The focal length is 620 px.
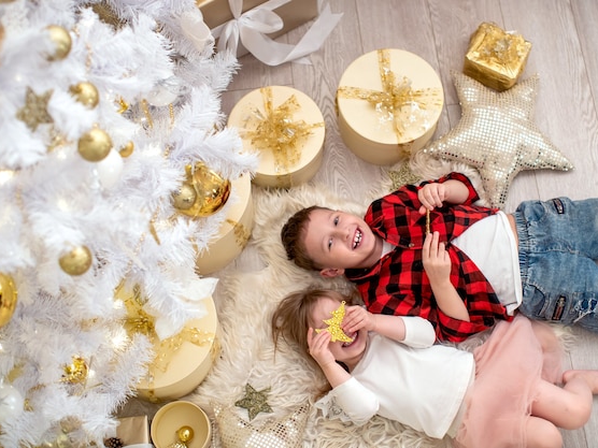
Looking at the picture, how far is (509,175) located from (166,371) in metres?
1.11

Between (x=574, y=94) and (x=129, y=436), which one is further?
(x=574, y=94)

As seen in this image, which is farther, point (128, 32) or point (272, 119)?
point (272, 119)

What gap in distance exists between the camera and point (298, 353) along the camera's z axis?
1.76m

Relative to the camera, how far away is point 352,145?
1886 mm

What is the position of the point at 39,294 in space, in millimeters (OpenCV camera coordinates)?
(-510, 139, 1226)

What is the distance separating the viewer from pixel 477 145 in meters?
1.82

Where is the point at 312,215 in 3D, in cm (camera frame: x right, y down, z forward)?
(4, -2, 168)

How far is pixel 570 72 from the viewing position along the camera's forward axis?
1954 mm

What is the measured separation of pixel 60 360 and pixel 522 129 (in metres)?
1.39

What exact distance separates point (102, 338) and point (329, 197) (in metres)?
0.83

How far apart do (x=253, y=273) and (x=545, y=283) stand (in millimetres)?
816

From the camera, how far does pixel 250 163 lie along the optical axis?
137cm

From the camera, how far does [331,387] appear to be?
1705 millimetres

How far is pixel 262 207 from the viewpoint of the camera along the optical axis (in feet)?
6.15

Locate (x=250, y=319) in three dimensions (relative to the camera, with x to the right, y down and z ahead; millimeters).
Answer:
(-141, 277, 1800)

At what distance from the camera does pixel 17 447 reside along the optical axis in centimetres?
122

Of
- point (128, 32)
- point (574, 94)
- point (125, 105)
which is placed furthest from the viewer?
point (574, 94)

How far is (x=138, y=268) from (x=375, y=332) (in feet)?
2.41

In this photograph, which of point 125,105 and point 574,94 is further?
point 574,94

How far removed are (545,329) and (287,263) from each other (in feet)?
2.44

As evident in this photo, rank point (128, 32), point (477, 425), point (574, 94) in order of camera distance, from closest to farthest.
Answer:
point (128, 32) → point (477, 425) → point (574, 94)

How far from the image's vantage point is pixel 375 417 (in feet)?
5.52
